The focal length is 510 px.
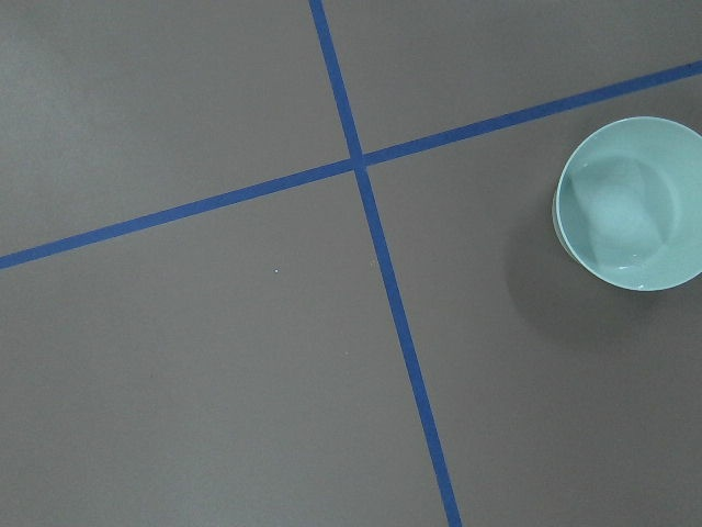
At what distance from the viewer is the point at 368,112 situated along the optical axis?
0.413m

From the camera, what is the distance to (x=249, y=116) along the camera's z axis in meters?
0.419

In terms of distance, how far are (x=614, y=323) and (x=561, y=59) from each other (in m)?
0.213

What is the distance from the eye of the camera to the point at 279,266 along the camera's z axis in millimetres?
417

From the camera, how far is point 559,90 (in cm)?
40.4

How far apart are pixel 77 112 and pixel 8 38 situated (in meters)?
0.091

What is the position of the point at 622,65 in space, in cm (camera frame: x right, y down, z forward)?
(21.5, -15.9, 40.2)

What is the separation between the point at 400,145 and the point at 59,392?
0.351 m

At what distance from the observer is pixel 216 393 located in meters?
0.419

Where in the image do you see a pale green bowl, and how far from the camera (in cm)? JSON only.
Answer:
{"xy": [633, 202], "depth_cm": 39.8}

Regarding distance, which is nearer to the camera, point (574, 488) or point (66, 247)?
point (574, 488)

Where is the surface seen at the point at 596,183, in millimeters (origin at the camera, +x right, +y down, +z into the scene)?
(192, -64, 399)

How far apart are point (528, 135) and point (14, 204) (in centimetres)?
43.1

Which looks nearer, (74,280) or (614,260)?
(614,260)

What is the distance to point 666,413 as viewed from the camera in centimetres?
39.6

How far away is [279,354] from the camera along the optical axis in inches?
16.38

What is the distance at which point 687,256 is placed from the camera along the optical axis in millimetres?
377
